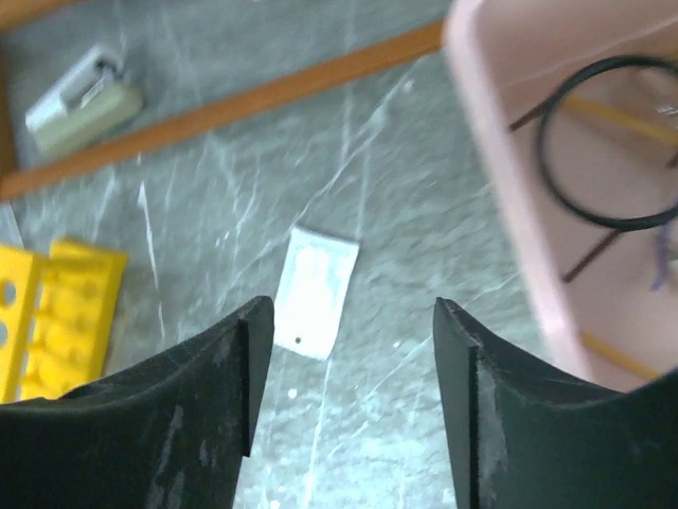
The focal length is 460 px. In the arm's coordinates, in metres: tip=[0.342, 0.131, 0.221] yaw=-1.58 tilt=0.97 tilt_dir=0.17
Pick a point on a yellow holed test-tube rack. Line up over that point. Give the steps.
Yellow holed test-tube rack: at (68, 317)
Spot straight below the gripper: (436, 296)
Offset right in the picture ≈ -0.339 m
Offset up in the picture ≈ -0.021 m
Picture right, in the arm's axes = (cos(yaw), sin(yaw)) = (cos(-1.58), sin(-1.58)) = (-0.009, -1.000)
Picture up, in the arm's axes = (-sin(yaw), cos(yaw)) = (1.000, -0.009)
Move = offset right × picture right + offset up × picture up = -0.339 × (-0.009, -1.000) + (-0.021) × (1.000, -0.009) = (-0.018, 0.339) m
New position = tip + move = (0.342, 0.131) + (-0.018, 0.339) = (0.324, 0.470) m
Distance to move = √((-0.018)² + 0.339²) = 0.339 m
Lined up already (within 0.02 m)? 0.339 ≥ 0.02, so no
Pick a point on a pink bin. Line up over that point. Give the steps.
Pink bin: at (520, 42)
Spot straight below the gripper: (436, 296)
Offset right in the picture ≈ 0.062 m
Offset up in the picture ≈ 0.144 m
Picture right, in the arm's axes = (cos(yaw), sin(yaw)) = (cos(-1.58), sin(-1.58)) = (-0.009, -1.000)
Picture up, in the arm's axes = (-sin(yaw), cos(yaw)) = (1.000, -0.009)
Move = offset right × picture right + offset up × picture up = 0.062 × (-0.009, -1.000) + 0.144 × (1.000, -0.009) = (0.143, -0.063) m
New position = tip + move = (0.342, 0.131) + (0.143, -0.063) = (0.485, 0.068) m
Distance to move = √(0.143² + (-0.063)²) = 0.156 m
Lined up already (within 0.02 m)? 0.156 ≥ 0.02, so no
